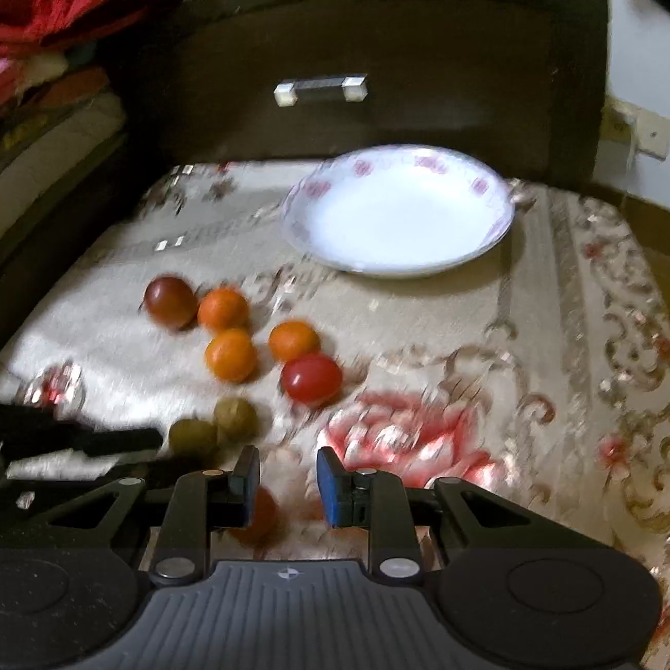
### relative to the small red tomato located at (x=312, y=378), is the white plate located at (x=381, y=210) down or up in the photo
Up.

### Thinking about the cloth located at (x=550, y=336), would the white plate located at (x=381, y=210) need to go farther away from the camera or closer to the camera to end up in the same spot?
Closer.

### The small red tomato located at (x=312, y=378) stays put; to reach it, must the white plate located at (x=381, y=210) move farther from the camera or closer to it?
Closer.

